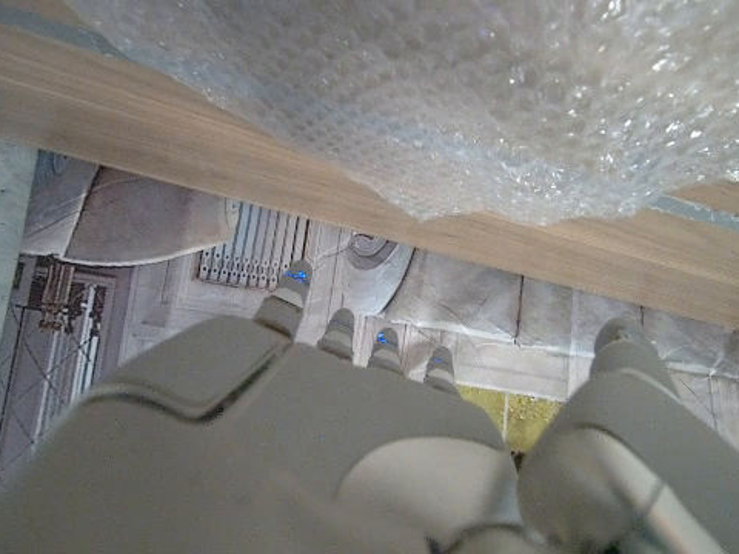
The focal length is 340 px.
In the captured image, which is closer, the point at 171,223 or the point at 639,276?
the point at 639,276

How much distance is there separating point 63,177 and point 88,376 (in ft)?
0.748

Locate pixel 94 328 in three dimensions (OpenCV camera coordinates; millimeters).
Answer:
(-334, 60, 458)

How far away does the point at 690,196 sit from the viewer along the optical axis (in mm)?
183

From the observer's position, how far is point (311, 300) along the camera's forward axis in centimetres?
46.6

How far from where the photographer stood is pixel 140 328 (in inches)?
18.23

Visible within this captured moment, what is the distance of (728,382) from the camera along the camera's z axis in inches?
16.91

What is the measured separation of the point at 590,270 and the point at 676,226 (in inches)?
5.66

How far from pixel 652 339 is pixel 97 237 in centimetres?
74.5

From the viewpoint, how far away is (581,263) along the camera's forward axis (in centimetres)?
34.7

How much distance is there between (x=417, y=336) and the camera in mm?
464

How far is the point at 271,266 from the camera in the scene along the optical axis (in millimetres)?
473

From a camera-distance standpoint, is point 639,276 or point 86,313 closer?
point 639,276

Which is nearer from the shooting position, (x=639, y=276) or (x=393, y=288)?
(x=639, y=276)

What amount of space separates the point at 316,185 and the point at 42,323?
0.387 metres

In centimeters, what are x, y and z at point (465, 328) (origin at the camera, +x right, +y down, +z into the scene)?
(13.4, 6.6, 45.8)

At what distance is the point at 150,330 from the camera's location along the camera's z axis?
18.23 inches

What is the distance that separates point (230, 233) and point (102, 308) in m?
0.172

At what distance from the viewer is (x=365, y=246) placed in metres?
0.475

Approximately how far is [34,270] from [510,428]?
0.619 meters

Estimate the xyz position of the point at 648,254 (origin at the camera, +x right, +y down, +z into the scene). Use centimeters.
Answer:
(24.9, -1.8, 28.0)
